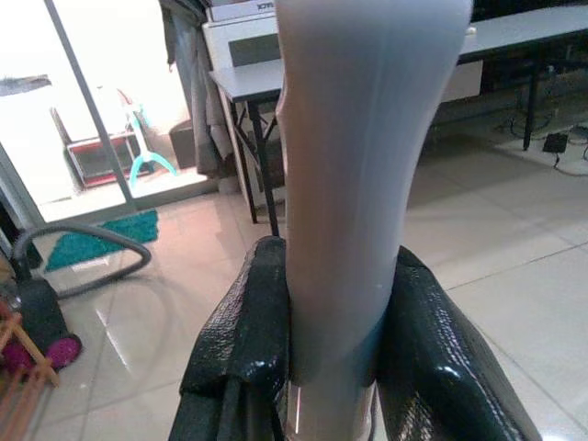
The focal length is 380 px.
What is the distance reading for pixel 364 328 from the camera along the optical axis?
0.067 meters

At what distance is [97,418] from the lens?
906 mm

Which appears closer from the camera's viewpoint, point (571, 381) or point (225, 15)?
point (571, 381)

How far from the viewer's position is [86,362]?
3.474 feet

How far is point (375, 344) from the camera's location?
7.1 centimetres

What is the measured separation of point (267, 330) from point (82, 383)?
117.7 cm

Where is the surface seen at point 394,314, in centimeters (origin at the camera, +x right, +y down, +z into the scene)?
(1.7, 1.7, 6.7)

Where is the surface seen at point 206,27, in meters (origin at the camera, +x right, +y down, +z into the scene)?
(-0.322, -0.677, 1.309)

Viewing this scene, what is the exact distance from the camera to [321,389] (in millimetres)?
76

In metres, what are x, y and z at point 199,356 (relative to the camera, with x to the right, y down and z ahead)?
(-0.015, 0.021, 0.058)

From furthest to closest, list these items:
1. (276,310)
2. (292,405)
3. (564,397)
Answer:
(564,397), (292,405), (276,310)

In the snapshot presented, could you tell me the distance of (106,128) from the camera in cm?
168.1

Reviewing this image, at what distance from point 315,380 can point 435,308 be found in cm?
2.9

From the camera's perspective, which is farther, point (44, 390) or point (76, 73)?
point (76, 73)

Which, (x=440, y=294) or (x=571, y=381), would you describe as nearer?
(x=440, y=294)

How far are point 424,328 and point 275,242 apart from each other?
31 mm

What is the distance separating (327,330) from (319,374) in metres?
0.013

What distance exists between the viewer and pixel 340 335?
6.7 cm

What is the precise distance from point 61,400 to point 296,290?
3.866 ft

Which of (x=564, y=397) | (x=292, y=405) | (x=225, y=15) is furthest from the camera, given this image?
(x=225, y=15)

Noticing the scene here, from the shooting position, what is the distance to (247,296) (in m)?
0.063

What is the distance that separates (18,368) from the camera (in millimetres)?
982
